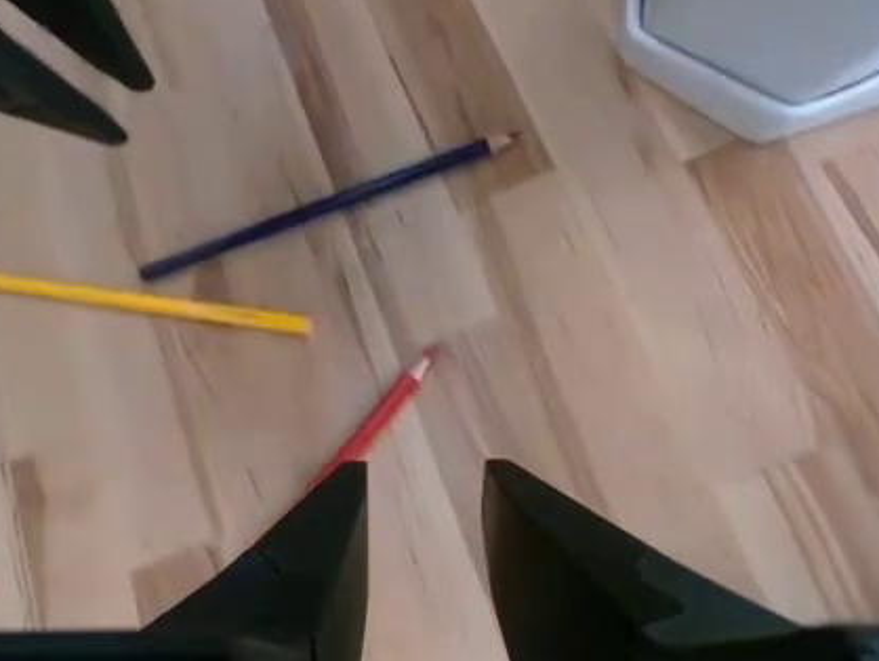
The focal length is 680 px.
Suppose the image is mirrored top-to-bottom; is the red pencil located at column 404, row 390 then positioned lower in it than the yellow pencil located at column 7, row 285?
no

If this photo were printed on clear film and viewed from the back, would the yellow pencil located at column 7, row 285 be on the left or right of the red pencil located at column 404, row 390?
right

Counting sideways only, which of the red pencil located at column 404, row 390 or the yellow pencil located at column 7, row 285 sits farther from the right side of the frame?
the yellow pencil

